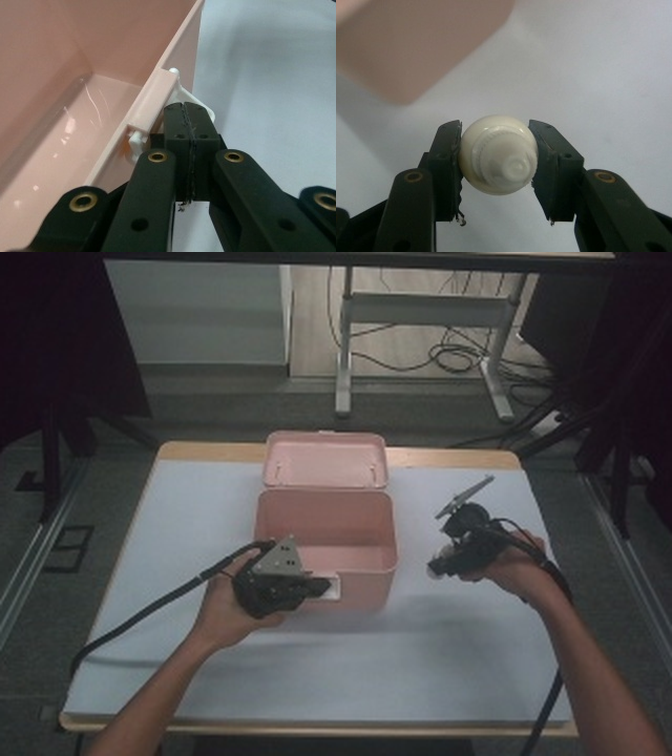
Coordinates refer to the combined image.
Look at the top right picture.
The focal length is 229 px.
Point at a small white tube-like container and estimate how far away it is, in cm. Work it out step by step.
Position in the image: (498, 154)
Edge pixels: (498, 116), (498, 194)
Apparent span = 194 - 116 = 78 px
True span ~ 2.9 cm
Depth = focal length * true span / apparent span = 229 * 2.9 / 78 = 8.5 cm
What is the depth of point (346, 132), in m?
0.197
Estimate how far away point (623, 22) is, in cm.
21.3
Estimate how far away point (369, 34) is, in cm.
9.7
